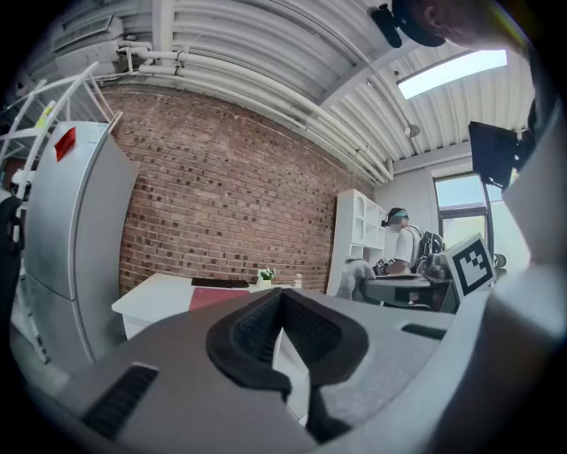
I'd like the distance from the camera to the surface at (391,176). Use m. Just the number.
1.9

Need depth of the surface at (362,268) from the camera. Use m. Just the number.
0.2

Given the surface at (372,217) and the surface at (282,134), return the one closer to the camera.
surface at (282,134)

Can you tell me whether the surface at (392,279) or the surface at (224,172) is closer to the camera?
surface at (392,279)

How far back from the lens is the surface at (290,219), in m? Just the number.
1.4

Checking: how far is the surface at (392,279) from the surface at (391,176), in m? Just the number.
2.7

